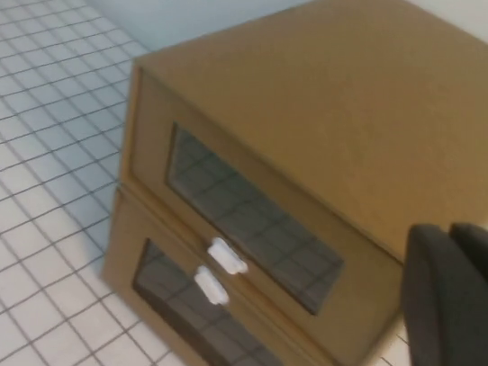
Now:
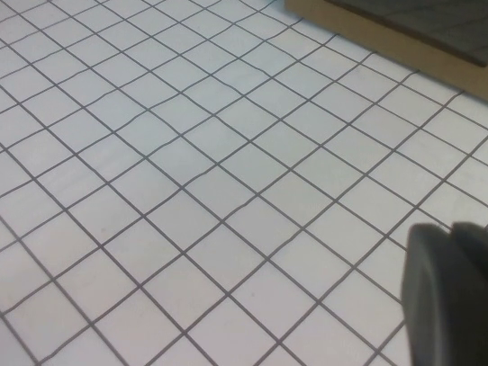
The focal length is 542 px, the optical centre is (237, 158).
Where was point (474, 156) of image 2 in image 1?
out of view
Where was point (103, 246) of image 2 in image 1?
out of view
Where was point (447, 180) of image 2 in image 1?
out of view
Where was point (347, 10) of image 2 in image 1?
[151, 307]
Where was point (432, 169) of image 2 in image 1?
out of view
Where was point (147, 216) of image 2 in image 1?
out of view
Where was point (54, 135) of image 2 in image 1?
out of view
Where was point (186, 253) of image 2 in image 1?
out of view
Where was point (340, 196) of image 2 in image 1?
out of view
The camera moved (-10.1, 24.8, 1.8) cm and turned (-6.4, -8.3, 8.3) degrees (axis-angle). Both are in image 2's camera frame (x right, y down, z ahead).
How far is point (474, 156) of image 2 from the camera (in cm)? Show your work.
In image 1: out of view, so can't triangulate
Depth by eye: about 46.6 cm
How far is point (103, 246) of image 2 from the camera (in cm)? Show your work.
In image 1: out of view, so can't triangulate
Depth by eye: about 40.6 cm
